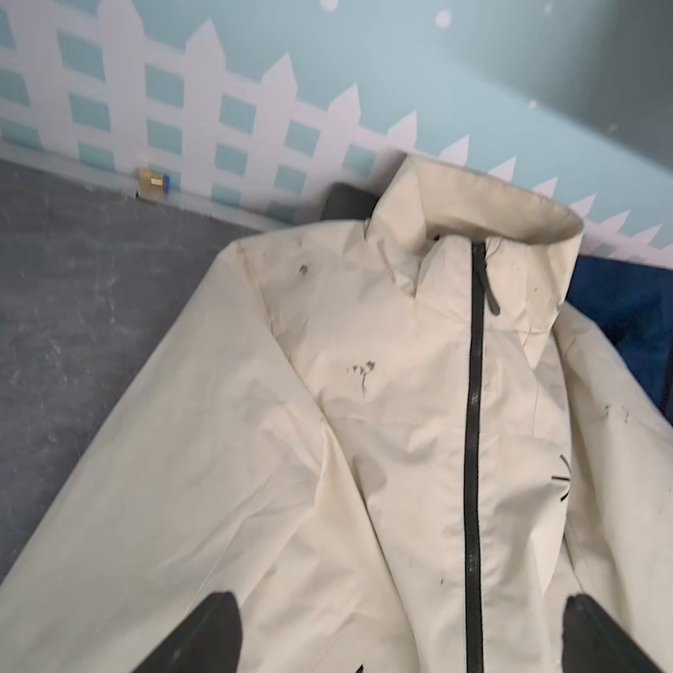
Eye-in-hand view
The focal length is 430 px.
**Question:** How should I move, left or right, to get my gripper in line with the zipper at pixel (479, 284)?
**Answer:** right

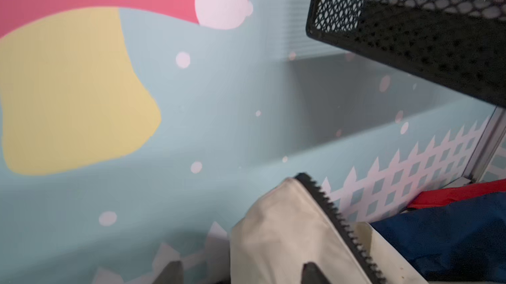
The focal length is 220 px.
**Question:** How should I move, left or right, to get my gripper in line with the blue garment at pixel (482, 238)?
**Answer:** right

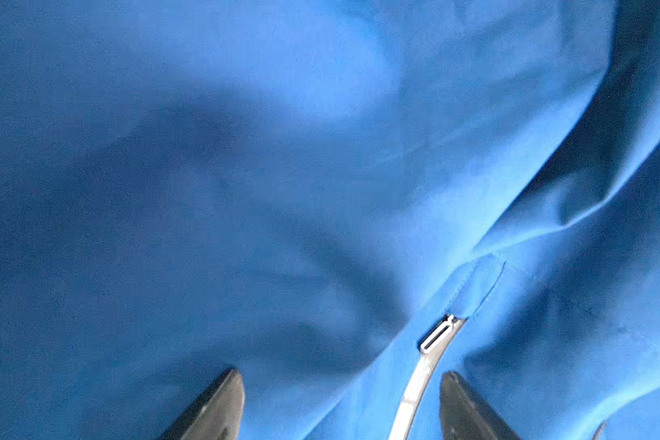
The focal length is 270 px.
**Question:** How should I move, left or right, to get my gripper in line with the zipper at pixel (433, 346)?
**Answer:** right

